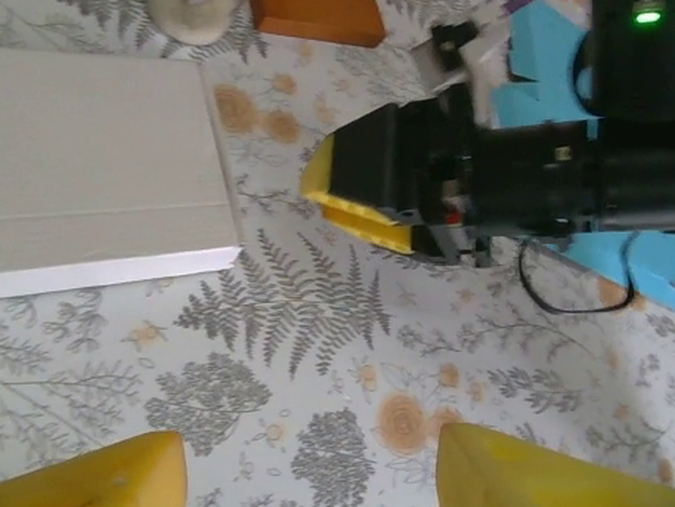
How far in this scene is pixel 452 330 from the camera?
45.3cm

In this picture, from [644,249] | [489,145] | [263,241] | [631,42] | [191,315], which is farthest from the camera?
[644,249]

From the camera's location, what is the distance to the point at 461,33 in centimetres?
32.0

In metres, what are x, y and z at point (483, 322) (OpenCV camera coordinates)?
(0.117, 0.056, 0.473)

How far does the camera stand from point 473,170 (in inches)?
11.25

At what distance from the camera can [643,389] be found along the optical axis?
1.819 feet

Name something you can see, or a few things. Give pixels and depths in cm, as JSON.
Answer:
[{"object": "box", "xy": [33, 170], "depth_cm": 29.1}]

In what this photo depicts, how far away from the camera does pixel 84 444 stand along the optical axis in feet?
0.960

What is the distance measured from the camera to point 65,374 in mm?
298

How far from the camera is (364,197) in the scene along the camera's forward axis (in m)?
0.288

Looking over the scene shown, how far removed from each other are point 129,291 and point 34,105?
0.115 metres

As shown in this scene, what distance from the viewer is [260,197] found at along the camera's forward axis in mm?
399

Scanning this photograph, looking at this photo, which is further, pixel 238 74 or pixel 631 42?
pixel 238 74

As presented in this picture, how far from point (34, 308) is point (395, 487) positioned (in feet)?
0.819

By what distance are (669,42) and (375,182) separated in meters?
0.133

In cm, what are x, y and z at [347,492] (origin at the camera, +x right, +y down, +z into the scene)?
(0.6, 15.0, 36.3)

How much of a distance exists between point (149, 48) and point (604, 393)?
47.3 centimetres

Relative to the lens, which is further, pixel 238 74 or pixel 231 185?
pixel 238 74
